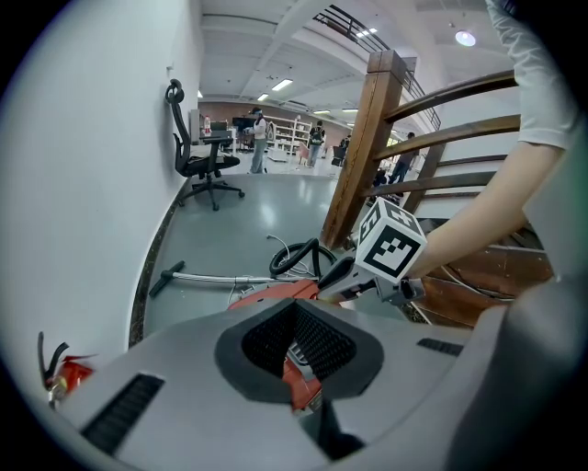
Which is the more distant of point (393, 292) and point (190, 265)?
point (190, 265)
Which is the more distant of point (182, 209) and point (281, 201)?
point (281, 201)
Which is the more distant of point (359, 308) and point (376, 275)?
point (359, 308)
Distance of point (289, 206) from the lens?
approx. 1.507 m
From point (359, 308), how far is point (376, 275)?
approx. 0.717 m
